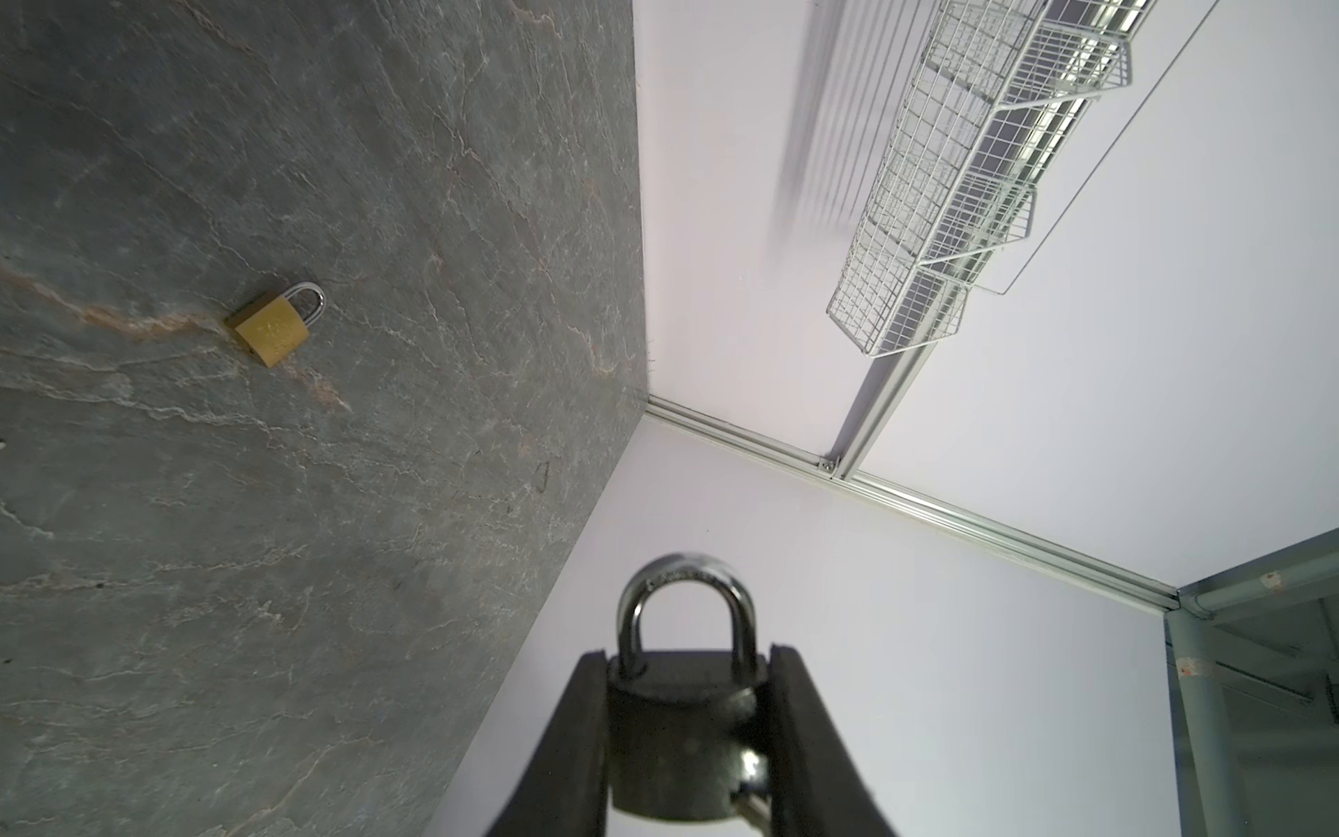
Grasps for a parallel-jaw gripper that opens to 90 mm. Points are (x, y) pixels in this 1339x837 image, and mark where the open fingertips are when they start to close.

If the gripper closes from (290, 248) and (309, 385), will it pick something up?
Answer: No

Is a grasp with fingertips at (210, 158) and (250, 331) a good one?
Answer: No

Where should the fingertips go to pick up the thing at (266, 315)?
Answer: [[238, 273], [296, 369]]

